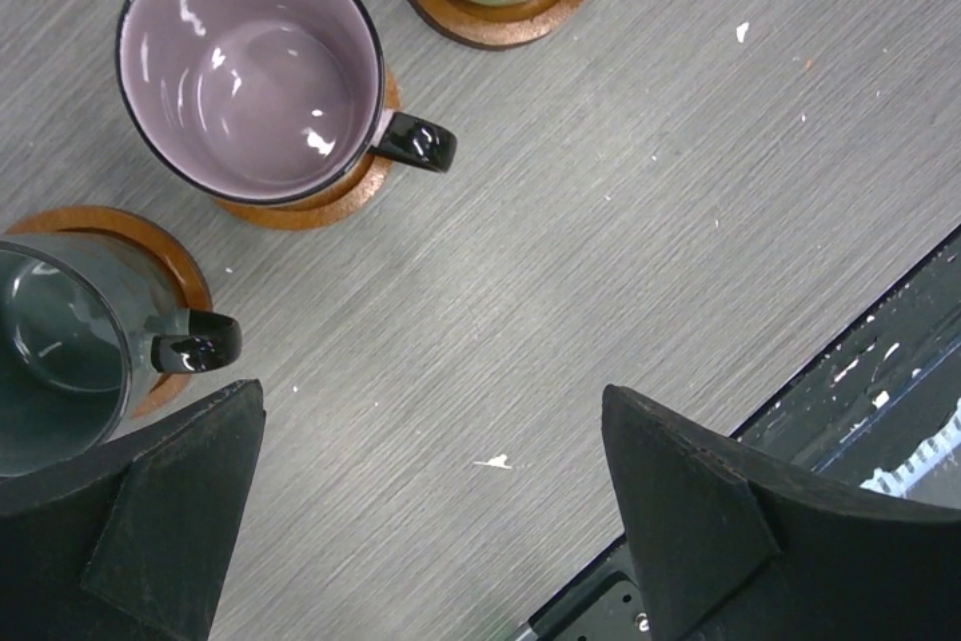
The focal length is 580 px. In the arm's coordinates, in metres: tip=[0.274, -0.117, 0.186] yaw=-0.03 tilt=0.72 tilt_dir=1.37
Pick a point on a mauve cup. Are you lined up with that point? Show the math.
Mauve cup: at (250, 74)
Spot straight below the gripper: (389, 304)
Gap right in the image ≈ -0.064 m
Gap up in the image ≈ 0.112 m
Image right, in the arm's axes = (cos(yaw), sin(yaw)) = (cos(-0.03), sin(-0.03)) = (1.000, -0.030)
Image up, in the arm's axes = (-sin(yaw), cos(yaw)) = (0.030, 1.000)
Move = gap right × image right + gap up × image up = -0.064 × (1.000, -0.030) + 0.112 × (0.030, 1.000) = (-0.061, 0.114) m
Target = tip + move = (0.274, -0.117) + (-0.061, 0.114) = (0.213, -0.003) m
Length of the move = √((-0.061)² + 0.114²) = 0.129 m
Lined up (within 0.02 m)? 0.129 ≥ 0.02, so no
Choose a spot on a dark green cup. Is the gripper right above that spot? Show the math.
Dark green cup: at (34, 323)
Spot straight below the gripper: (389, 304)
Gap right in the image ≈ -0.172 m
Gap up in the image ≈ -0.003 m
Image right, in the arm's axes = (cos(yaw), sin(yaw)) = (cos(-0.03), sin(-0.03)) = (1.000, -0.030)
Image up, in the arm's axes = (-sin(yaw), cos(yaw)) = (0.030, 1.000)
Move = gap right × image right + gap up × image up = -0.172 × (1.000, -0.030) + (-0.003) × (0.030, 1.000) = (-0.172, 0.002) m
Target = tip + move = (0.274, -0.117) + (-0.172, 0.002) = (0.102, -0.115) m
Length of the move = √((-0.172)² + 0.002²) = 0.172 m
Lined up (within 0.02 m)? 0.172 ≥ 0.02, so no
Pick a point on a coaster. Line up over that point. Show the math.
Coaster: at (88, 219)
Spot straight below the gripper: (389, 304)
Gap right in the image ≈ -0.143 m
Gap up in the image ≈ 0.046 m
Image right, in the arm's axes = (cos(yaw), sin(yaw)) = (cos(-0.03), sin(-0.03)) = (1.000, -0.030)
Image up, in the arm's axes = (-sin(yaw), cos(yaw)) = (0.030, 1.000)
Move = gap right × image right + gap up × image up = -0.143 × (1.000, -0.030) + 0.046 × (0.030, 1.000) = (-0.142, 0.050) m
Target = tip + move = (0.274, -0.117) + (-0.142, 0.050) = (0.132, -0.067) m
Length of the move = √((-0.142)² + 0.050²) = 0.151 m
Lined up to begin with (within 0.02 m)? 0.151 ≥ 0.02, so no
